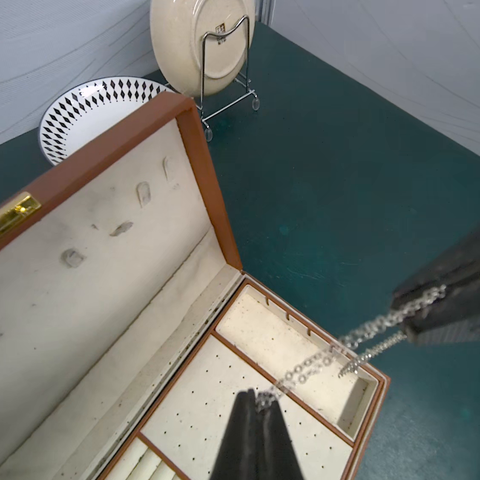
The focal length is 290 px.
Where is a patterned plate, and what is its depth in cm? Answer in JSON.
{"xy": [96, 103], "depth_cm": 44.5}
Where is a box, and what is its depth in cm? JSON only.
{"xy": [59, 354], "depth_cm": 17.5}
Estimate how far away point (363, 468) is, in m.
0.280
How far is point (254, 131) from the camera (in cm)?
48.4
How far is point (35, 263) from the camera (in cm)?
14.4
